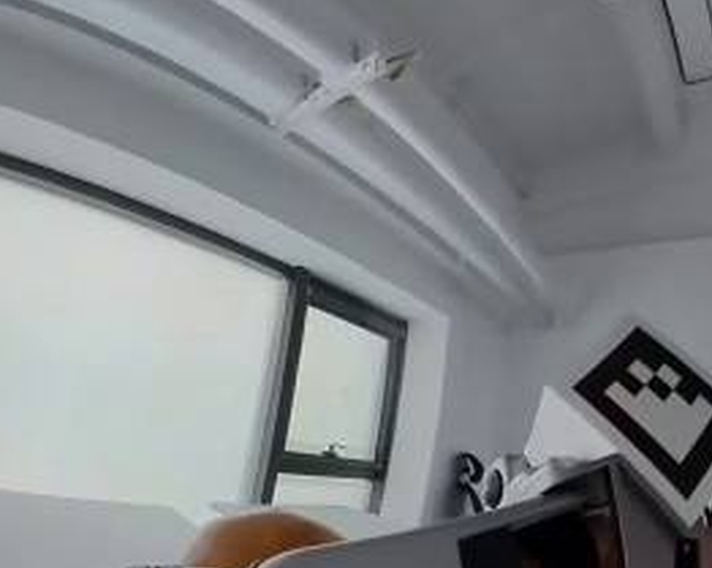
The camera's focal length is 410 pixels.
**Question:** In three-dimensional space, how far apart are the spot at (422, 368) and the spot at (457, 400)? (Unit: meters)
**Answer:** 0.30

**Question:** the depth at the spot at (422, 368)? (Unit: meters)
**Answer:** 2.44

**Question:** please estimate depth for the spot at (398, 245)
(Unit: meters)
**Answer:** 2.14

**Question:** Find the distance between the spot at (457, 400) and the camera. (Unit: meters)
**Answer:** 2.49

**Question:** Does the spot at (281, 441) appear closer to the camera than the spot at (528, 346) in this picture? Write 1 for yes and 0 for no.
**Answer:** 1

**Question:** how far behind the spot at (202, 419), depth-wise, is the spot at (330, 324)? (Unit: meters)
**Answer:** 0.62

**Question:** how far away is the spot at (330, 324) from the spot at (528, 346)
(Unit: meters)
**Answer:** 1.75

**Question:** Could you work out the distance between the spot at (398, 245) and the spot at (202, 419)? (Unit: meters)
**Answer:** 1.24

